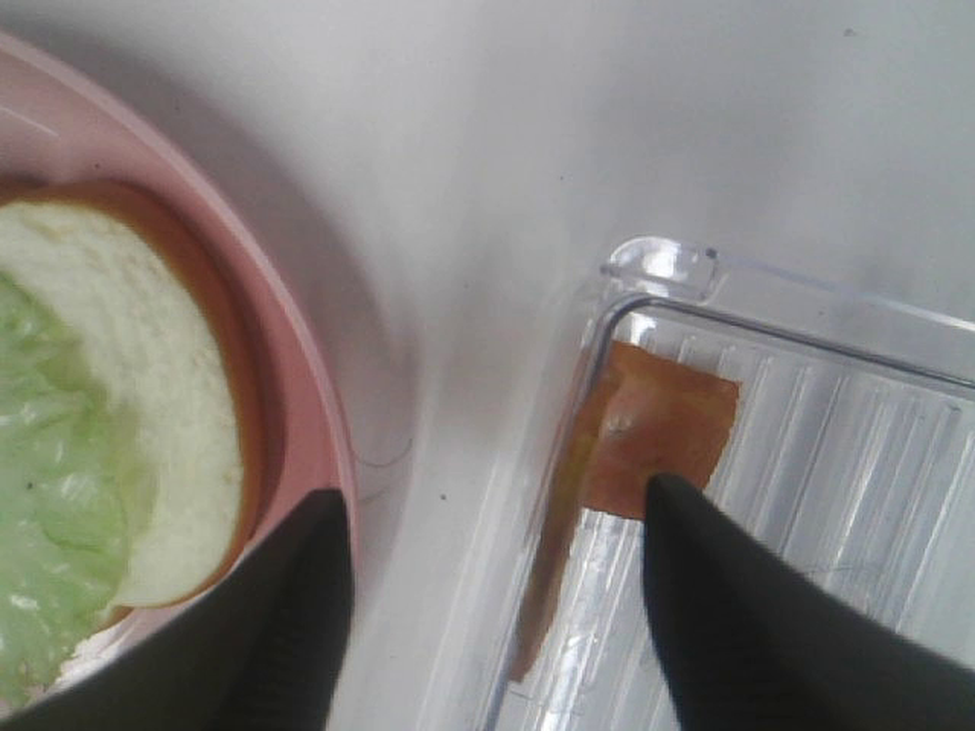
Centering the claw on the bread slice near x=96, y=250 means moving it 78 mm left and 34 mm up.
